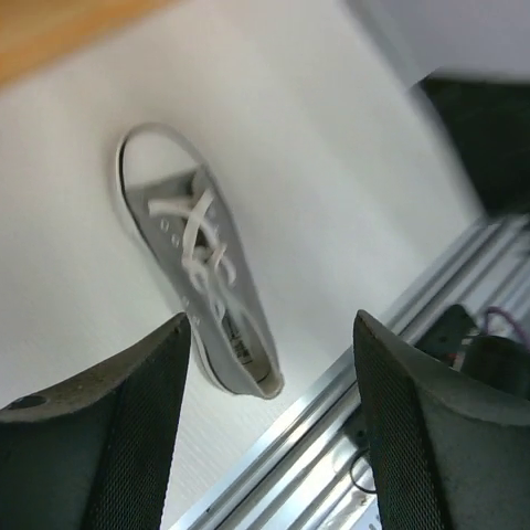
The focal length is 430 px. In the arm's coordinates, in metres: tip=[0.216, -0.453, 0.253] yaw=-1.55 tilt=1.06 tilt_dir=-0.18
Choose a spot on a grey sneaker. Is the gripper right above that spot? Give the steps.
Grey sneaker: at (172, 199)
Going straight down, the gripper lands at: (176, 327)
Offset right in the picture ~ -0.009 m
Offset up in the picture ~ 0.109 m
Picture right, in the arm's axes = (cos(yaw), sin(yaw)) = (cos(-1.55), sin(-1.55)) = (0.021, -1.000)
Picture up, in the arm's axes = (-sin(yaw), cos(yaw)) = (1.000, 0.021)
Move = offset right * picture right + offset up * picture up = -0.009 * (0.021, -1.000) + 0.109 * (1.000, 0.021) = (0.109, 0.011) m
New position = tip + move = (0.216, -0.453) + (0.109, 0.011) = (0.325, -0.442) m
Length of the move = sqrt(0.109**2 + 0.011**2) = 0.110 m
Lined up (within 0.02 m)? 0.110 >= 0.02, so no
